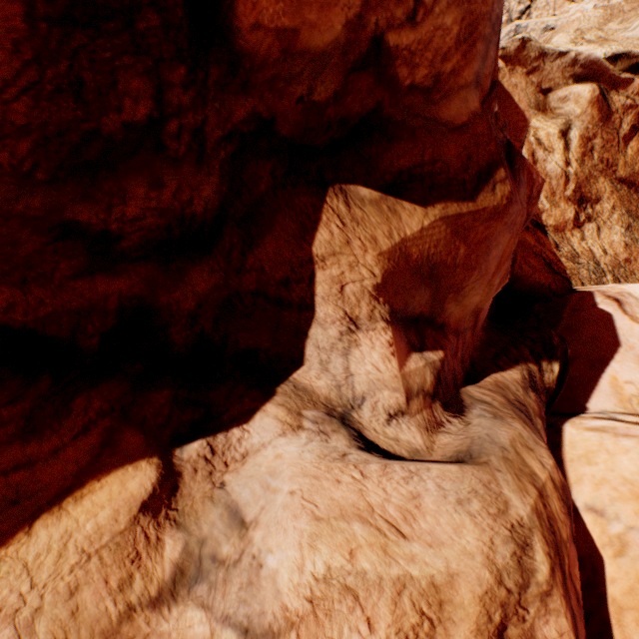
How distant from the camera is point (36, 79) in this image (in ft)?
7.64

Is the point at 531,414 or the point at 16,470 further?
the point at 531,414

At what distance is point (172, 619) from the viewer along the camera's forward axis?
196 cm

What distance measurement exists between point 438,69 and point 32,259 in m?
4.35

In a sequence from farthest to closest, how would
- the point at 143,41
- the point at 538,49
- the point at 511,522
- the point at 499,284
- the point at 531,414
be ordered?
the point at 538,49 > the point at 499,284 > the point at 531,414 > the point at 143,41 > the point at 511,522

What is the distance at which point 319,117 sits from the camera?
3.18 m

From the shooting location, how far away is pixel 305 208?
3217mm

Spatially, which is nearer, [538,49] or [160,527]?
[160,527]

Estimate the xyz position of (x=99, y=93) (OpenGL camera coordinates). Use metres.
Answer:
(-1.73, 1.78, -2.51)

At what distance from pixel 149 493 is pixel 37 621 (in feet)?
2.51

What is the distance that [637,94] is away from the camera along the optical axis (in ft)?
37.8

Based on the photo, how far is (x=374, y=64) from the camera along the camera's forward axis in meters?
3.04

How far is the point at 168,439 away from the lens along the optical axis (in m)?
2.30

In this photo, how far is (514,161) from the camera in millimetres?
4594

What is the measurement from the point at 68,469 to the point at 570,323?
10.7m

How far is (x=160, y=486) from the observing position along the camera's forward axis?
7.11 feet

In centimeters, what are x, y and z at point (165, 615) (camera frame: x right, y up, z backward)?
(-95, -182, -196)

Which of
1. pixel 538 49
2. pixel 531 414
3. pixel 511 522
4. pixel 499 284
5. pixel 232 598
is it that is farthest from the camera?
pixel 538 49

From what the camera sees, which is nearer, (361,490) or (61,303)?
(361,490)

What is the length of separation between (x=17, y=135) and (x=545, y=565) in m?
4.73

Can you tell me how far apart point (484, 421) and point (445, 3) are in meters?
4.22

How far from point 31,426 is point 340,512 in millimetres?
2083

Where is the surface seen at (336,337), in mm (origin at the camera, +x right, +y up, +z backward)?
(163, -172, -2977)
